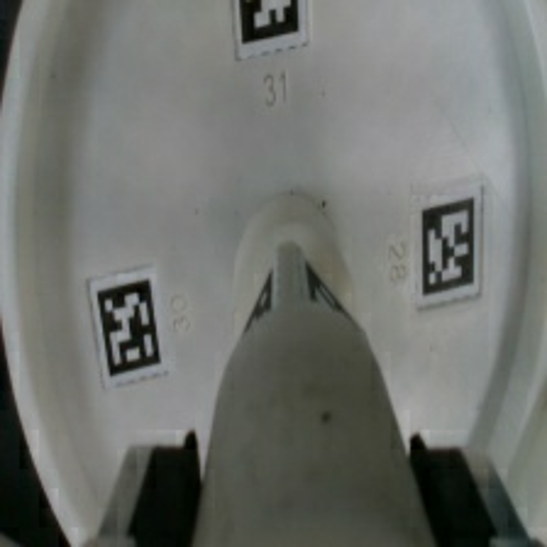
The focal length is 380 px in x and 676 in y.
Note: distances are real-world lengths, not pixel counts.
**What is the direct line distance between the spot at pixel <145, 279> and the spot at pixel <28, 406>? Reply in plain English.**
Measured point to point, the spot at pixel <145, 279> and the spot at pixel <28, 406> are 1.9 inches apart.

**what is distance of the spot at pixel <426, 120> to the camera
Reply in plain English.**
The spot at pixel <426, 120> sits 5.6 inches from the camera.

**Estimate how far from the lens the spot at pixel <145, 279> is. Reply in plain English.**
Looking through the camera, the spot at pixel <145, 279> is about 5.9 inches away.

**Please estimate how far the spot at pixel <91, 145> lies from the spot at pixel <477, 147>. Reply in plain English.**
The real-world distance between the spot at pixel <91, 145> and the spot at pixel <477, 147> is approximately 5.6 inches.

